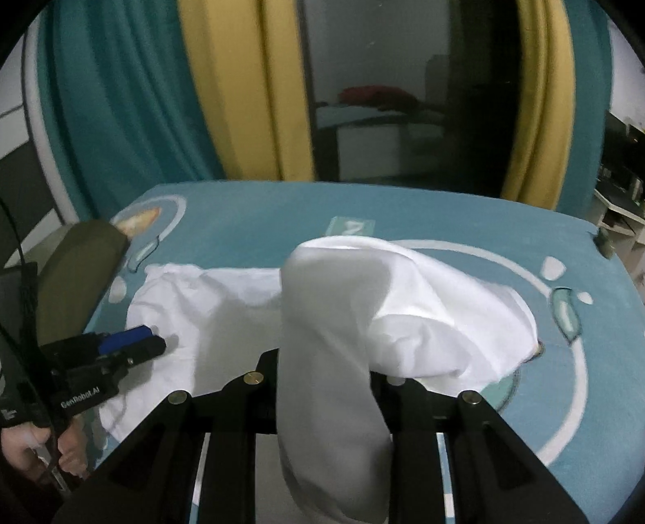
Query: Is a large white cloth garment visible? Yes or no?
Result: Yes
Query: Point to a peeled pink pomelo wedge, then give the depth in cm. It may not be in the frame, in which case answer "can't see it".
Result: can't see it
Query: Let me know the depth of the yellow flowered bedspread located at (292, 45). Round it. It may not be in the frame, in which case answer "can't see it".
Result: can't see it
